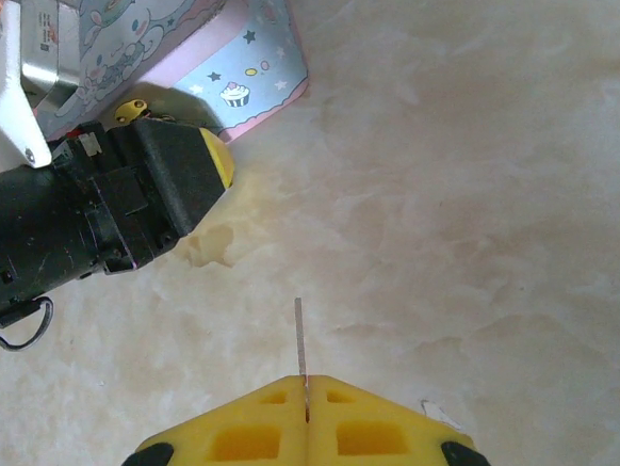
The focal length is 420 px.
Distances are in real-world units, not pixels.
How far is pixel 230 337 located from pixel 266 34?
16.2 cm

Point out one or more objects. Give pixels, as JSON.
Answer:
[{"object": "thin key", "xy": [299, 337]}]

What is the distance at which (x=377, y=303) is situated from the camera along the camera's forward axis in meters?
0.191

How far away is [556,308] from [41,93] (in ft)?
0.764

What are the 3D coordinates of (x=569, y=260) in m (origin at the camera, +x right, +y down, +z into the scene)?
(0.096, 0.010, 0.154)

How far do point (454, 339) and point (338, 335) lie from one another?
54 mm

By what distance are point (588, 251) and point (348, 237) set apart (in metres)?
0.100

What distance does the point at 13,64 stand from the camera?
17.1 cm

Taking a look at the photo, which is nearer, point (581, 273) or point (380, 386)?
point (581, 273)

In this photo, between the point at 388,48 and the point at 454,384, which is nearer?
the point at 454,384

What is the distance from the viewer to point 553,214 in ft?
0.528

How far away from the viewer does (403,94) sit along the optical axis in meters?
0.213

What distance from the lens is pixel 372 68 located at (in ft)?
0.749

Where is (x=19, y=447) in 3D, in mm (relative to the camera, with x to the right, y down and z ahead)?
(-231, 170, 323)

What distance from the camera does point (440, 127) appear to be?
0.646 ft

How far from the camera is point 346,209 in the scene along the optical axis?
214 mm

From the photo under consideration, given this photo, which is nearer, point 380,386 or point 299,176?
point 380,386

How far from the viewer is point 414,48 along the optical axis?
0.216 meters
